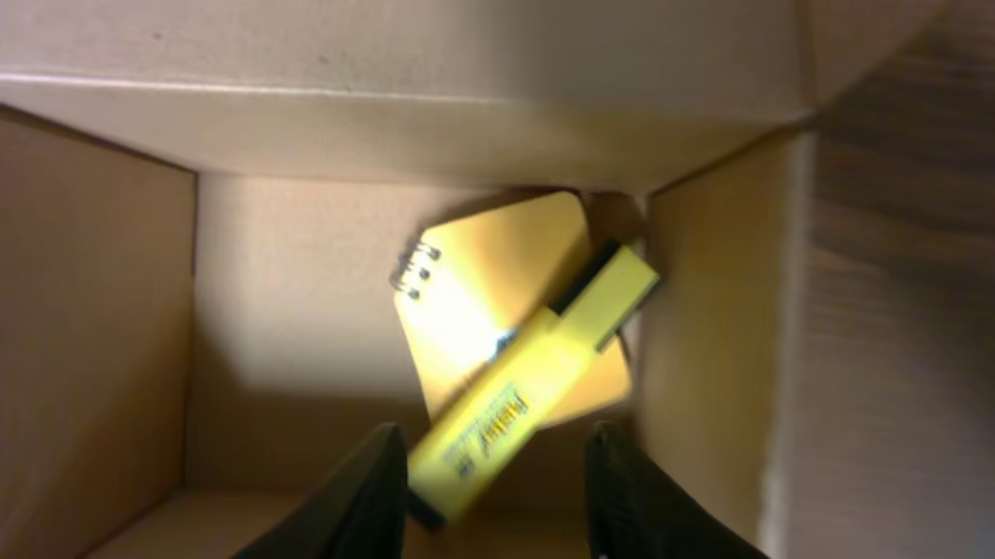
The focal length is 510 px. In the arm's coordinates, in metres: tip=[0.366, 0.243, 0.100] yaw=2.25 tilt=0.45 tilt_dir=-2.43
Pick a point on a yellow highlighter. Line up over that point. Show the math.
Yellow highlighter: at (529, 387)
Where the gripper would land: (496, 386)
Gap right in the picture ~ 0.010 m
Gap up in the picture ~ 0.000 m
Picture right, in the arm's axes = (cos(yaw), sin(yaw)) = (cos(2.25), sin(2.25)) = (-0.628, 0.778)
Picture up, in the arm's axes = (-sin(yaw), cos(yaw)) = (-0.778, -0.628)
Move = gap right * picture right + gap up * picture up = 0.010 * (-0.628, 0.778) + 0.000 * (-0.778, -0.628) = (-0.006, 0.008) m
New position = tip + move = (0.366, 0.243) + (-0.006, 0.008) = (0.360, 0.251) m
Length of the move = sqrt((-0.006)**2 + 0.008**2) = 0.010 m
Lined up to begin with (within 0.02 m)? 0.010 < 0.02, so yes
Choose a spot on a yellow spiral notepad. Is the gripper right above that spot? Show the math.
Yellow spiral notepad: at (484, 280)
Where the gripper would land: (496, 386)
Gap right in the picture ~ -0.005 m
Gap up in the picture ~ 0.035 m
Picture right, in the arm's axes = (cos(yaw), sin(yaw)) = (cos(2.25), sin(2.25)) = (-0.628, 0.778)
Picture up, in the arm's axes = (-sin(yaw), cos(yaw)) = (-0.778, -0.628)
Move = gap right * picture right + gap up * picture up = -0.005 * (-0.628, 0.778) + 0.035 * (-0.778, -0.628) = (-0.024, -0.026) m
New position = tip + move = (0.366, 0.243) + (-0.024, -0.026) = (0.342, 0.217) m
Length of the move = sqrt((-0.024)**2 + (-0.026)**2) = 0.035 m
Lined up (within 0.02 m)? 0.035 >= 0.02, so no
